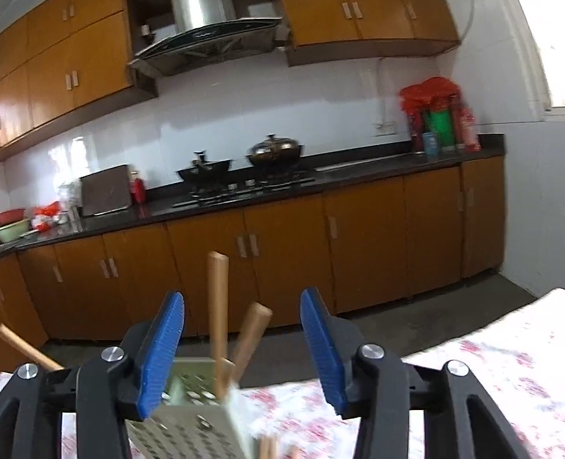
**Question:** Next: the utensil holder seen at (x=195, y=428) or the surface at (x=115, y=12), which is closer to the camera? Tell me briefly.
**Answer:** The utensil holder seen at (x=195, y=428), I think.

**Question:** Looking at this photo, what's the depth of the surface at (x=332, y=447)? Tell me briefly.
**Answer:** 0.27 m.

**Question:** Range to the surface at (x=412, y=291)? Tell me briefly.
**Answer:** 1.47 m from the camera.

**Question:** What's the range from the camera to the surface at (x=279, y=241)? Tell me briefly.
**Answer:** Approximately 1.35 m.

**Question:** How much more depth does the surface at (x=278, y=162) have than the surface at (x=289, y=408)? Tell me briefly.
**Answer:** 1.13 m farther.

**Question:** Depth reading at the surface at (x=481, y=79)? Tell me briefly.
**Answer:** 1.30 m, roughly.

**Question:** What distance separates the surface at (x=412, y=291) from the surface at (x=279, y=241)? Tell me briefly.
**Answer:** Estimated: 0.78 m.

